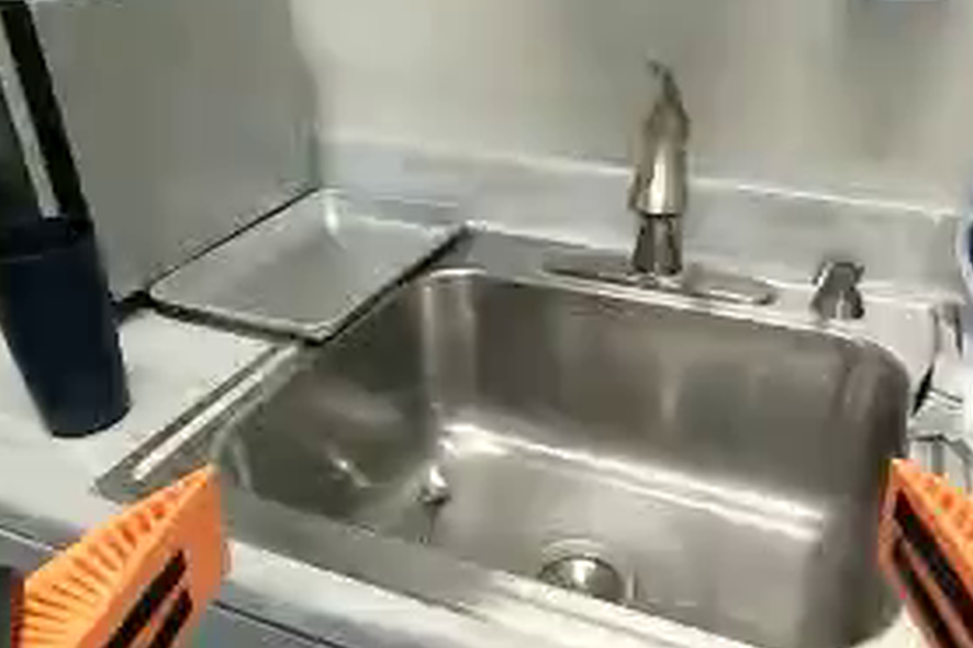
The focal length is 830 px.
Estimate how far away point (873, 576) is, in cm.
59.0
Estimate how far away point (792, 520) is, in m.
0.836
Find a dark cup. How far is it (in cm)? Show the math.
Position in the image: (43, 281)
Opposite edges: (26, 227), (87, 431)
Size in pixels = sqrt((87 - 26)^2 + (431 - 227)^2) = 213 px
Real size: about 16.9 cm
Depth = focal length * real size / size in pixels = 830 * 16.9 / 213 = 65.9 cm
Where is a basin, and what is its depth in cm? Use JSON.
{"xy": [642, 453], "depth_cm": 91.1}
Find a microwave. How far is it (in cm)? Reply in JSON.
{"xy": [138, 106], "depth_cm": 79.4}
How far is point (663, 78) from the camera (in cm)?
82.1
